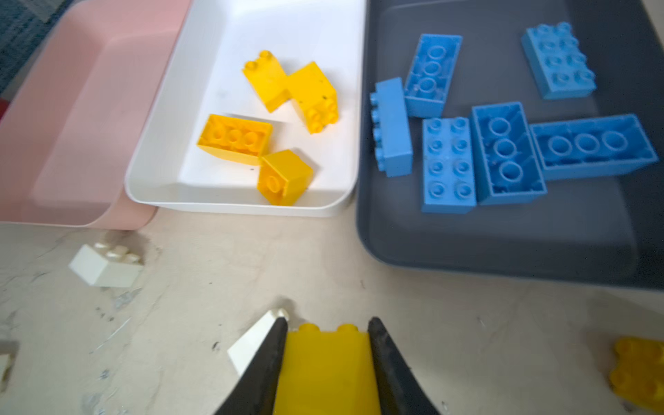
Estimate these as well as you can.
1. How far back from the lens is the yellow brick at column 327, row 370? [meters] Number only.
0.074
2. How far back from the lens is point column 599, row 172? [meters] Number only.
0.152
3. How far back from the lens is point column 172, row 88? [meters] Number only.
0.222
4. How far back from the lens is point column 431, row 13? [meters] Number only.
0.238
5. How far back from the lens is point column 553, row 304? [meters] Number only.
0.148
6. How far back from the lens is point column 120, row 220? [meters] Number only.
0.193
